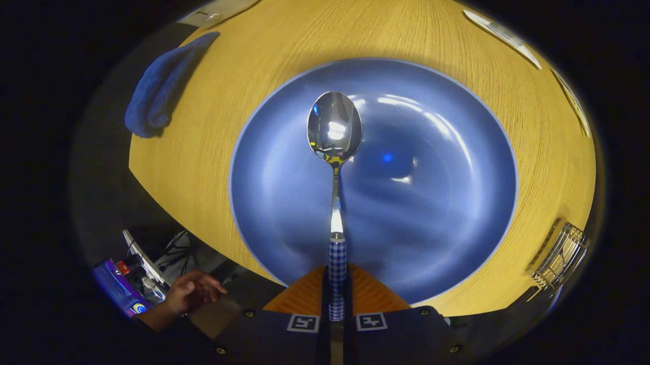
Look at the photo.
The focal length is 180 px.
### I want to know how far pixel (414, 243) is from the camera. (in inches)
4.8 inches

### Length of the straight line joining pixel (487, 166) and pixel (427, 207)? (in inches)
2.4 inches

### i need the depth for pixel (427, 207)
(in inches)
4.7 inches

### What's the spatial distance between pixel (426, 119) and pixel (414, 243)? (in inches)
4.2 inches

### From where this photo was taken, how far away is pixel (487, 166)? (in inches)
3.6 inches

